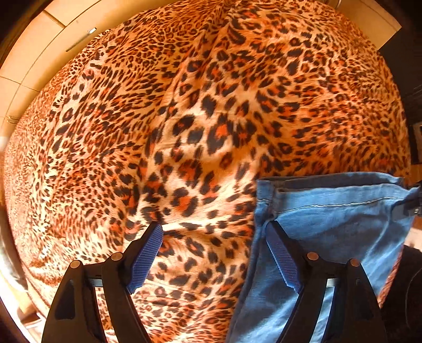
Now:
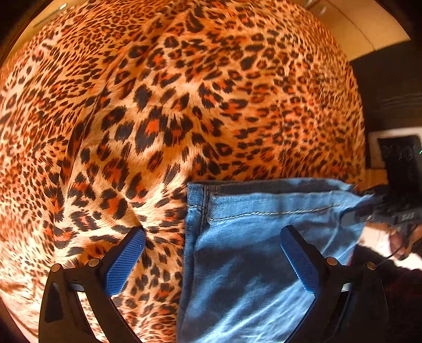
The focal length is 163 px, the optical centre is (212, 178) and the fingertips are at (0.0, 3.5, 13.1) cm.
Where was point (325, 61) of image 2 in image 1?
[358, 55]
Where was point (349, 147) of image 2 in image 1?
[394, 139]
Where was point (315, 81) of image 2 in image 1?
[353, 77]
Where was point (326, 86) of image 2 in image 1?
[364, 80]
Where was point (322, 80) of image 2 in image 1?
[360, 75]
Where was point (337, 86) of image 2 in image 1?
[373, 78]
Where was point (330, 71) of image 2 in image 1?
[364, 64]
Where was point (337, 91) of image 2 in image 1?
[375, 83]
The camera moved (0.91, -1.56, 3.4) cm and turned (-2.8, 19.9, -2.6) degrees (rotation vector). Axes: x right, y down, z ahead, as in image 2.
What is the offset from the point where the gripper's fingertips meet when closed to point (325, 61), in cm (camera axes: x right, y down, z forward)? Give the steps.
Same point in image 1: (358, 55)
Lens distortion: too large to triangulate
Depth by eye ≈ 14.5 cm
Right of the camera ≈ 16.6 cm
Down from the camera ≈ -17.1 cm
From the fingertips = (right, down, depth) - fingertips = (16.6, -17.1, 14.5) - (0.0, 3.5, 13.1) = (16.6, -20.6, 1.4) cm
Between the fingers? no
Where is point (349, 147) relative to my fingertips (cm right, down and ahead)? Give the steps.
Same point in image 1: (394, 139)
Lens distortion: too large to triangulate
Depth by eye ≈ 16.6 cm
Right of the camera ≈ 19.4 cm
Down from the camera ≈ -4.5 cm
From the fingertips = (right, down, depth) - fingertips = (19.4, -4.5, 16.6) - (0.0, 3.5, 13.1) = (19.4, -8.0, 3.5) cm
Between the fingers? no
